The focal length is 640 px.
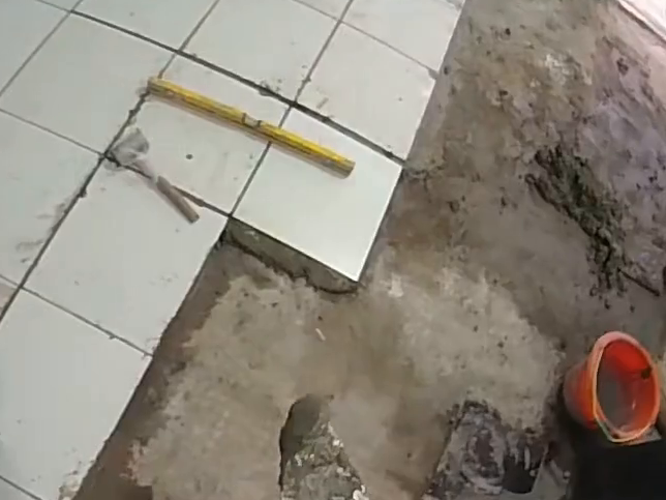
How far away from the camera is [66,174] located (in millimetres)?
1444

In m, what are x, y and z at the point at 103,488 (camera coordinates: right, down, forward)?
(-0.481, 0.501, 1.226)

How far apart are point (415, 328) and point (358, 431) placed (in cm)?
31.9

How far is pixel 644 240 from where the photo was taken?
2.069 meters

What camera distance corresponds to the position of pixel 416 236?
1.741 metres

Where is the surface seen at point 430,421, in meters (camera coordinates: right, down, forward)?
(0.253, 0.419, 1.560)

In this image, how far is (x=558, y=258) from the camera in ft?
6.192

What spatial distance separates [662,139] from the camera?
2.404 metres

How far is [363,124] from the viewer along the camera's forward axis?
1815mm

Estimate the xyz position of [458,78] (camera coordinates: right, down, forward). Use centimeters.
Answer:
(42.6, -56.9, 203.8)

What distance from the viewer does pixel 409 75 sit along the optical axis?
1965 millimetres

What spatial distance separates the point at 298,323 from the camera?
1540 millimetres

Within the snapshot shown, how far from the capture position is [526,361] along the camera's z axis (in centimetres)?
170.8
